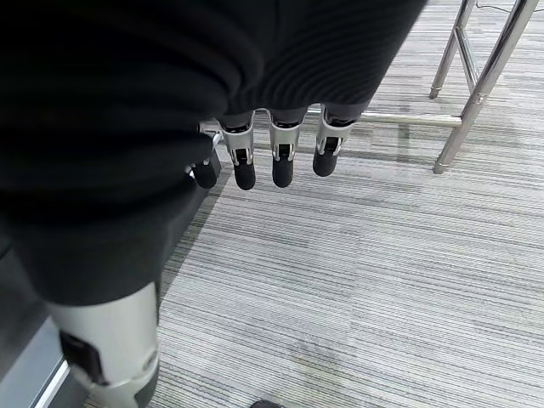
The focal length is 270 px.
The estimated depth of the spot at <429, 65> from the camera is 44.9 inches.
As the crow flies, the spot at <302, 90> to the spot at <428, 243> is 28.0 inches.
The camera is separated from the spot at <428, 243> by 26.1 inches.
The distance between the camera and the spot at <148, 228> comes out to 2.9 inches.
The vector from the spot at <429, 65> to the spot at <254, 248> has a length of 44.6 inches.
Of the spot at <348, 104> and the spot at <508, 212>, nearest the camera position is the spot at <348, 104>.
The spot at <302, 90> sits 3.5 inches from the camera.
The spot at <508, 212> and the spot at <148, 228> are 35.4 inches apart.
